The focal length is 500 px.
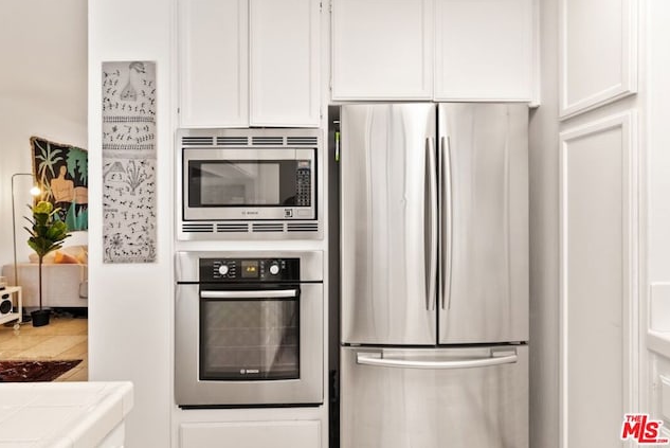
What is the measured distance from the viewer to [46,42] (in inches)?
132

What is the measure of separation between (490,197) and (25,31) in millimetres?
3158

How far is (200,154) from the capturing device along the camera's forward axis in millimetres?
2203

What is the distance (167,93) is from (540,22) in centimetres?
169

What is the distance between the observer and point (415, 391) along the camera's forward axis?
7.06ft

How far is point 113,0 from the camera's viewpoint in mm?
2185

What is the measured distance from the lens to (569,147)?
6.47 feet

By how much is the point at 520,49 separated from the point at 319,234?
4.02 ft

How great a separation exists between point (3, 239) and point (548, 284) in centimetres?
440

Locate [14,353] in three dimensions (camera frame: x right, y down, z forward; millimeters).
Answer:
(-2375, 956, 3687)

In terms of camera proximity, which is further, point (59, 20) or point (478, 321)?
point (59, 20)

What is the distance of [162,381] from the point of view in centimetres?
219

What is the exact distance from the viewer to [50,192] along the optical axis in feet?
14.4

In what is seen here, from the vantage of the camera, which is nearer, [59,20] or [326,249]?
[326,249]

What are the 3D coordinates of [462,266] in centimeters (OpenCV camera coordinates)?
(55, 18, 217)

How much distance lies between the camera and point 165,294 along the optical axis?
7.21ft

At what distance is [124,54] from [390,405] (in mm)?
1926

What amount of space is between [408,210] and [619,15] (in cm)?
102

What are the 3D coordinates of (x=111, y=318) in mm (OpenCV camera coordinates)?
(-979, 413, 2183)

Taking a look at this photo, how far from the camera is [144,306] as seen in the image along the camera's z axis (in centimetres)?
219
